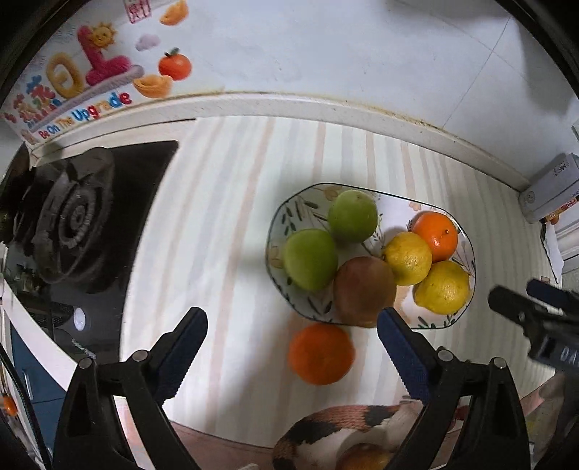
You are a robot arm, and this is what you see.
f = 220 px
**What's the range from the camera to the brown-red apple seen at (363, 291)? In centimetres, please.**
roughly 17.6 centimetres

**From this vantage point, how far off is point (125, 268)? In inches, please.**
roughly 9.5 inches

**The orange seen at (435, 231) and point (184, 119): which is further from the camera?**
point (184, 119)

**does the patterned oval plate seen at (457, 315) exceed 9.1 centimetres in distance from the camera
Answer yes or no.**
yes

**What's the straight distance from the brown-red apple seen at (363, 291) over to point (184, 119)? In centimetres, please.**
roughly 40.3 centimetres

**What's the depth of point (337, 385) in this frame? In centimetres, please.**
roughly 21.2 centimetres

